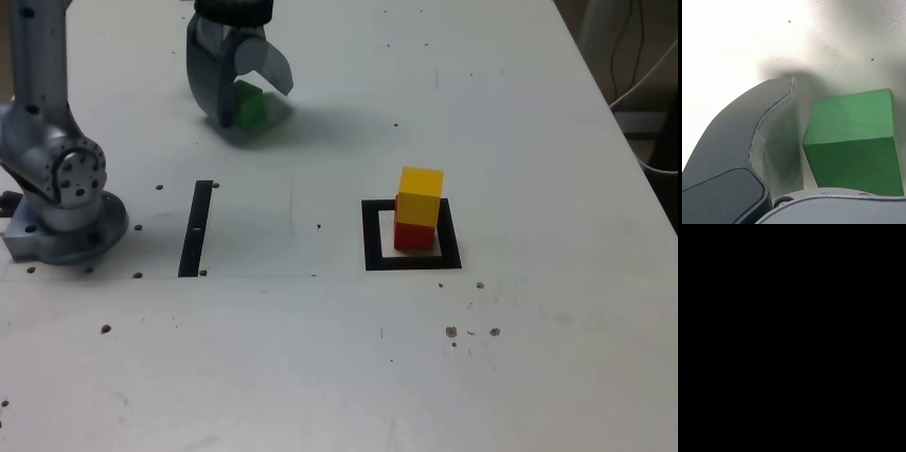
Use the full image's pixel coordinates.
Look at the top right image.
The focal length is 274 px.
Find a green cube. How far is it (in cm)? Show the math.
Pixel: (852, 145)
Endpoints: (805, 153), (896, 141)
Apparent size = sqrt((896 - 805)^2 + (153 - 141)^2) = 92 px
Real size ≈ 3.9 cm
Distance = focal length * real size / apparent size = 274 * 3.9 / 92 = 11.6 cm
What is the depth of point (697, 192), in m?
0.07
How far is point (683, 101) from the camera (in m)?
0.18
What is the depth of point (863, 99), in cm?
13.6
